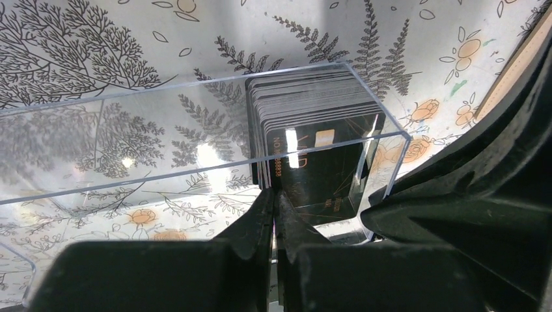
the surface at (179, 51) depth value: 0.13 metres
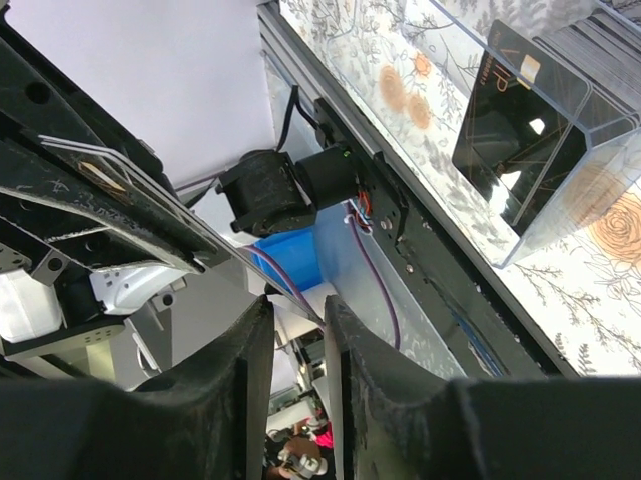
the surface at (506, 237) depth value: 0.31 metres
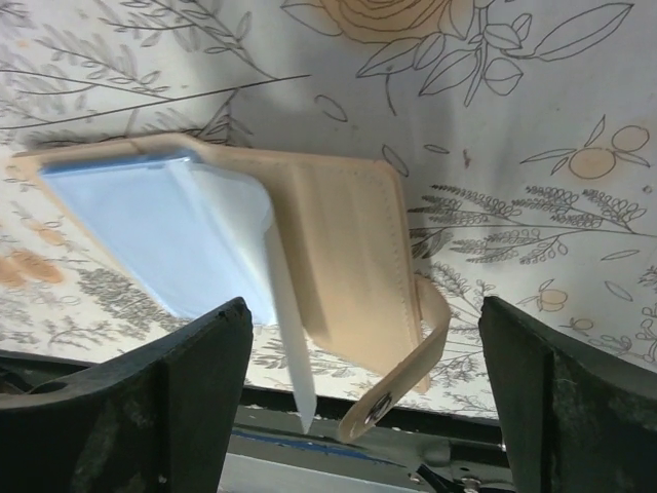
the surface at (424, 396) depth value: 0.25 metres
